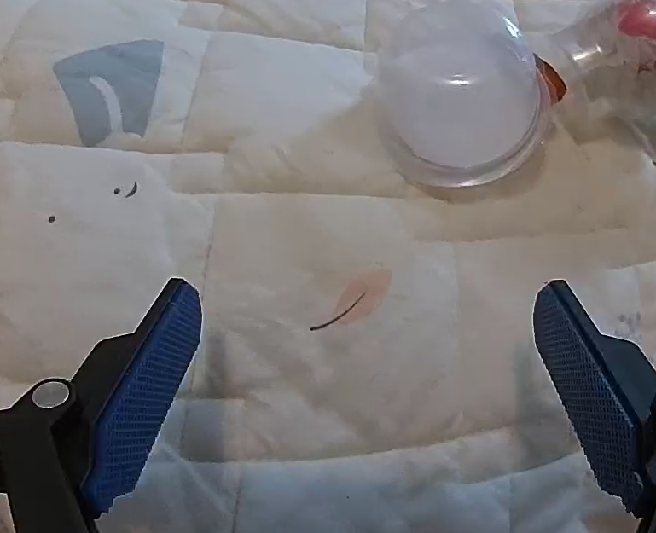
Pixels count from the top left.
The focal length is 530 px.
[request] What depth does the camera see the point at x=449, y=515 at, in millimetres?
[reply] Approximately 136 mm.
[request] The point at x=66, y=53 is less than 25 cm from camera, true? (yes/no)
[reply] yes
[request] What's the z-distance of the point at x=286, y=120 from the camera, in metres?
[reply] Approximately 0.176 m.
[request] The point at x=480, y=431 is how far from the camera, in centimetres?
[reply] It's roughly 14.6 cm from the lens.
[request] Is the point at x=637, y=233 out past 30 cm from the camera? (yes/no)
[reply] no
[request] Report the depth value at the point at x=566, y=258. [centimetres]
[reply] Its depth is about 17.3 cm.
